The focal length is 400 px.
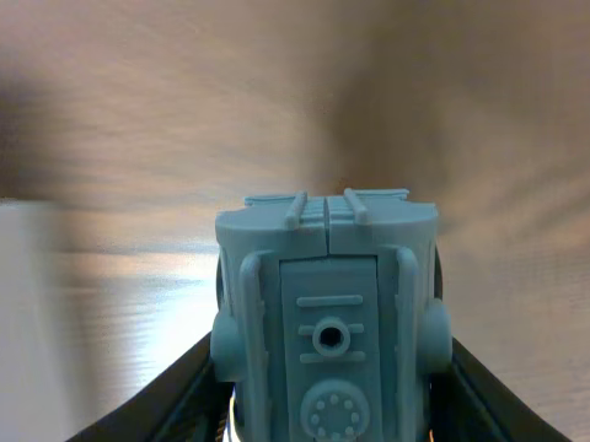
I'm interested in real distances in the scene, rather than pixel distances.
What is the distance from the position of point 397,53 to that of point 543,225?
13.2cm

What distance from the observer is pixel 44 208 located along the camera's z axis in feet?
0.82

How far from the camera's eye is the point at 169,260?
9.78 inches

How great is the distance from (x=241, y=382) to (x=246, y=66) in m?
0.19

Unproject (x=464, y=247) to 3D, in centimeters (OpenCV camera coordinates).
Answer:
(10.1, 1.6, 23.0)

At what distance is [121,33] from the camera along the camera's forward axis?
23.4cm

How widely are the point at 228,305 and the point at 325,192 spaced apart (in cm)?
16.1

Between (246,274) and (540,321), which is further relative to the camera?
(540,321)

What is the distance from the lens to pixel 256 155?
0.23 metres

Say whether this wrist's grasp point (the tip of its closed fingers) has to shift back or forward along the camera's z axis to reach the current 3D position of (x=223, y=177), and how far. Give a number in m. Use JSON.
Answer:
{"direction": "forward", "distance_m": 0.144}

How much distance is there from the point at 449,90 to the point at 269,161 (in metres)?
0.11

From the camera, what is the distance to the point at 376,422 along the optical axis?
70 mm

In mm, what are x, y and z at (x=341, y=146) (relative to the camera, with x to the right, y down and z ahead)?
(27, -43, 230)

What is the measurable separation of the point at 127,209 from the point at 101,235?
0.02 meters

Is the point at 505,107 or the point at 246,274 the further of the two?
the point at 505,107

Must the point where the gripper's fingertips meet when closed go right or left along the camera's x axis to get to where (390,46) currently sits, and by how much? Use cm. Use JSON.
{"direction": "right", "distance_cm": 4.6}

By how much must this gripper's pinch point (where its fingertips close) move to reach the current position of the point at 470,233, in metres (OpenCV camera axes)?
(0.096, -0.027, 0.134)

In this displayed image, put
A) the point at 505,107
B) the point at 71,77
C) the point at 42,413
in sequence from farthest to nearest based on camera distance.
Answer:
the point at 42,413 > the point at 71,77 > the point at 505,107

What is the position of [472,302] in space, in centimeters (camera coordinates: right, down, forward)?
(10.8, 5.0, 23.4)

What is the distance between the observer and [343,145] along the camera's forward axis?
23.0cm

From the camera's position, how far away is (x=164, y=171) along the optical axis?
242 mm

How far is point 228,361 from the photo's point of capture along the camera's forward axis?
0.256 ft

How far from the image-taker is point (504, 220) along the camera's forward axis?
0.23m

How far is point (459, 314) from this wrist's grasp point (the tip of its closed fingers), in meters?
0.17

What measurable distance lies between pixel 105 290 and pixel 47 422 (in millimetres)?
98

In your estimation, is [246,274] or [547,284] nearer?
[246,274]

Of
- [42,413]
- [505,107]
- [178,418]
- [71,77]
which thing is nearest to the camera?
[178,418]
